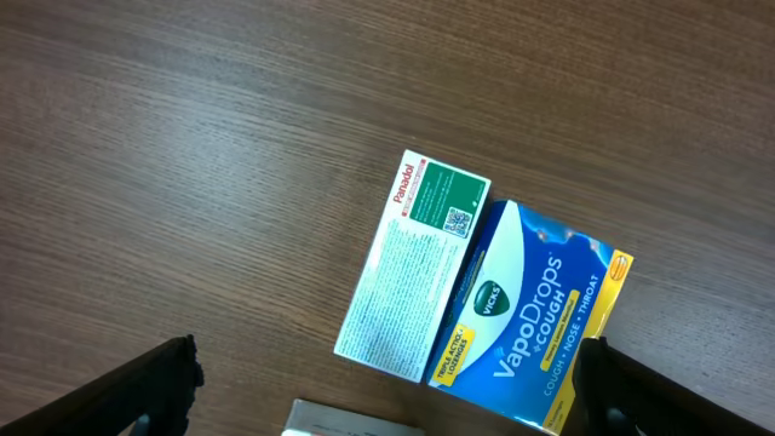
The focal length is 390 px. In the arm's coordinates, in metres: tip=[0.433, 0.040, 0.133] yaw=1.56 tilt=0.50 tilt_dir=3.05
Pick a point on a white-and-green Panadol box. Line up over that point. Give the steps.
White-and-green Panadol box: pixel (412, 267)
Going straight down, the gripper lands at: (375, 289)
Error right in the picture ≈ 0.020 m
Error up in the picture ≈ 0.012 m
Picture right, in the arm's axes = (cos(yaw), sin(yaw)) = (cos(1.56), sin(1.56)) = (0.011, 1.000)
Picture up, in the arm's axes = (-sin(yaw), cos(yaw)) = (-1.000, 0.011)
Move = error right × picture right + error up × picture up = 0.020 × (0.011, 1.000) + 0.012 × (-1.000, 0.011) = (-0.012, 0.020) m
Goal = tip + move = (0.433, 0.040) + (-0.012, 0.020) = (0.421, 0.060) m
Length of the move = √((-0.012)² + 0.020²) = 0.023 m
Lined up before moving (within 0.02 m)? 0.023 ≥ 0.02, so no
